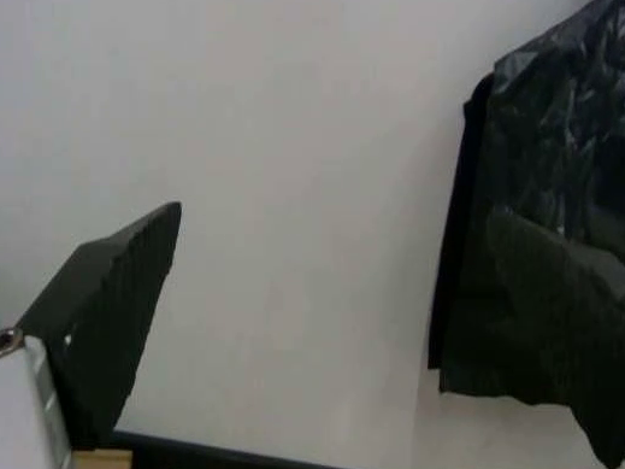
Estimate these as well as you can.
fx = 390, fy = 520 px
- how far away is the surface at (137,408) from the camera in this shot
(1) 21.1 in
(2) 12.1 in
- (1)
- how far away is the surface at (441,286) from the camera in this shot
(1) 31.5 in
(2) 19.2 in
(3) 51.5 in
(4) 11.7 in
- (2)
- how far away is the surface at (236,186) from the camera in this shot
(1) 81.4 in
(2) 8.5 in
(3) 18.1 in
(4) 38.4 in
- (3)
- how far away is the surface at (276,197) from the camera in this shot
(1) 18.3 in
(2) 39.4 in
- (1)
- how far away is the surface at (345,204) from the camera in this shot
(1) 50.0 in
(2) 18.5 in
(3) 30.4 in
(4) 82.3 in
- (2)
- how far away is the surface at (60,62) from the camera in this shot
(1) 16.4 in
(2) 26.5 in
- (1)
